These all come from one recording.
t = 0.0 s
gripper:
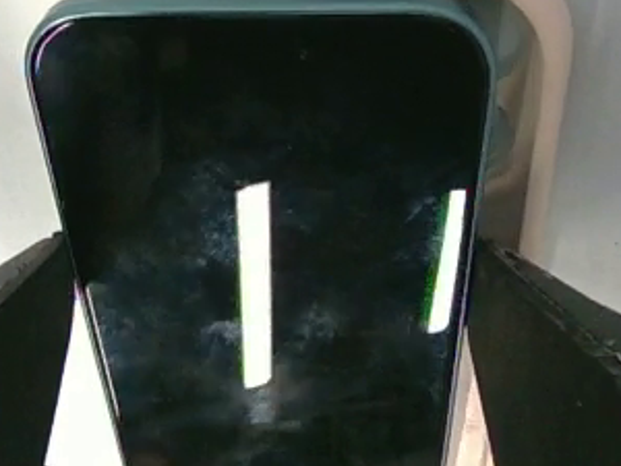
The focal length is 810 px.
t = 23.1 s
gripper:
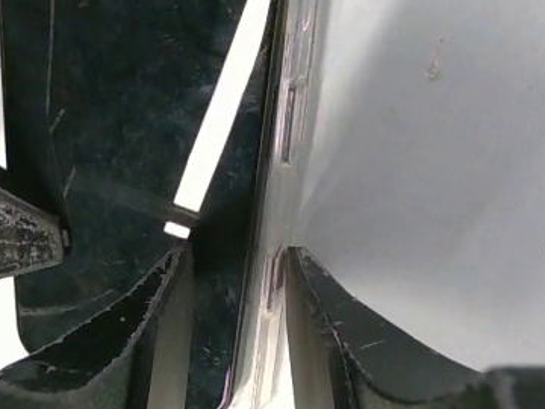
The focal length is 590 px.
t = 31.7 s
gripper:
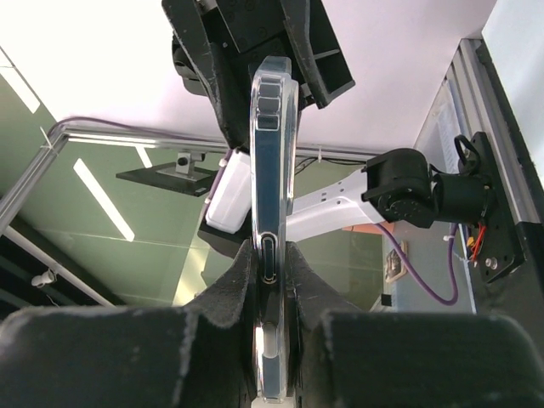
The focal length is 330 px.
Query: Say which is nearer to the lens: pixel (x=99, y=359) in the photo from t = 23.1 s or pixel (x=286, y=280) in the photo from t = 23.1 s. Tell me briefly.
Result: The nearer one is pixel (x=99, y=359) in the photo from t = 23.1 s.
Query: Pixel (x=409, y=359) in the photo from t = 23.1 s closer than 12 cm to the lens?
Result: Yes.
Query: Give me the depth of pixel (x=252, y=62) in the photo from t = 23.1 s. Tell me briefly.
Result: 13.1 cm.
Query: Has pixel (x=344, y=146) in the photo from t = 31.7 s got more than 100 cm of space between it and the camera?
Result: No.
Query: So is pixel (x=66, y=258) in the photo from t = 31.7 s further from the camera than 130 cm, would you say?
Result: Yes.
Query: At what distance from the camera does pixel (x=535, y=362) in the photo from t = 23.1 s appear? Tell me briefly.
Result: Roughly 12.9 cm.
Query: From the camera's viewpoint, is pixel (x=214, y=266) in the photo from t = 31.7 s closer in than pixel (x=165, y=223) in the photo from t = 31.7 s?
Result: No.
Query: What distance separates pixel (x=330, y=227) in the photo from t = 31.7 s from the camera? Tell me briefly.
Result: The camera is 48.3 cm from pixel (x=330, y=227) in the photo from t = 31.7 s.
